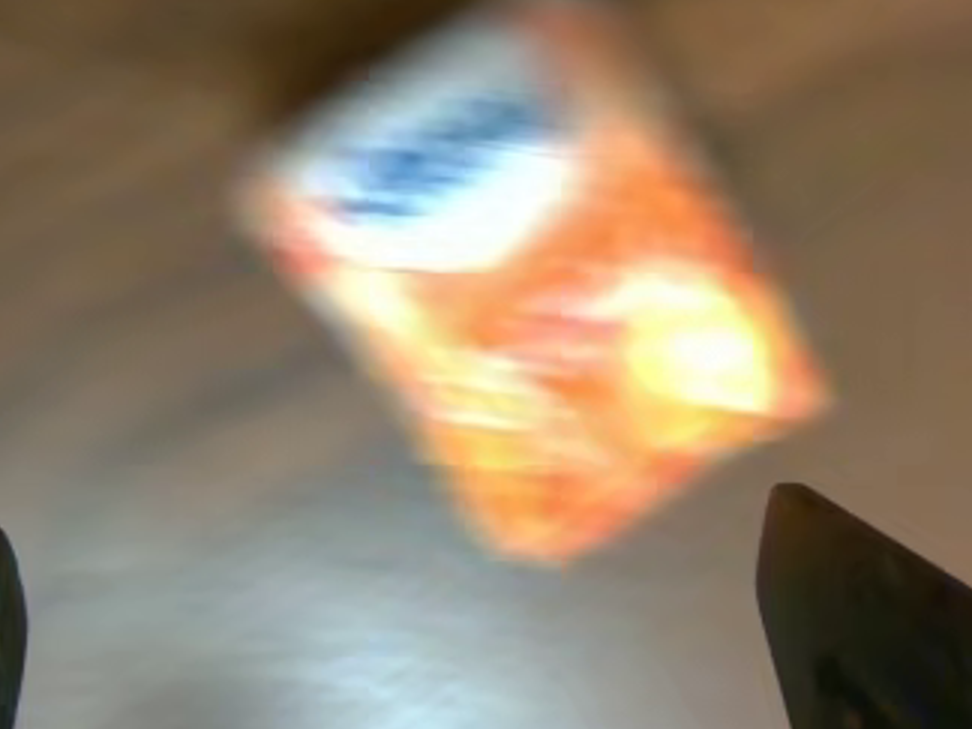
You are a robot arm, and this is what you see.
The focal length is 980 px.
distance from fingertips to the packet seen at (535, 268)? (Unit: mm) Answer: 58 mm
